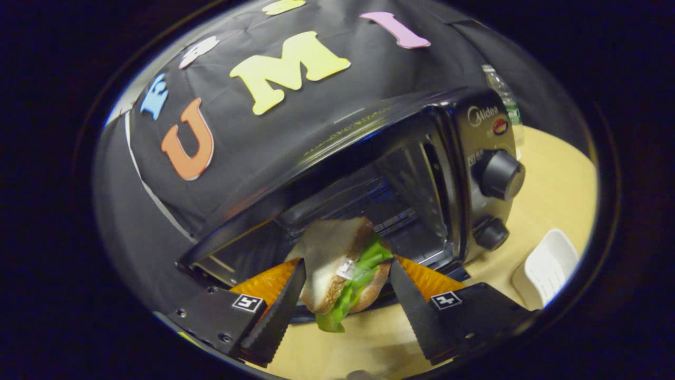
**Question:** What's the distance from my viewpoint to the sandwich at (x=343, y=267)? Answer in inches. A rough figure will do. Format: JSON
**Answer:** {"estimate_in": 5}

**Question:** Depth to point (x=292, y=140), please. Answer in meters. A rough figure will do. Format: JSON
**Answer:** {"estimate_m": 0.48}

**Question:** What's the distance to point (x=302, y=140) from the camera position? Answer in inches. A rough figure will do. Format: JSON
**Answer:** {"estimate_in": 19}

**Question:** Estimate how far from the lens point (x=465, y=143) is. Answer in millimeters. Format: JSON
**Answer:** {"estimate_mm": 65}

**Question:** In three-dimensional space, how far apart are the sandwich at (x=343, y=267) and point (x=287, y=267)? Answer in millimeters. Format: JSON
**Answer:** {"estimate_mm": 45}

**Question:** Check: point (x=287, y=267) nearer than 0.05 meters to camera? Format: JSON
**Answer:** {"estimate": false}

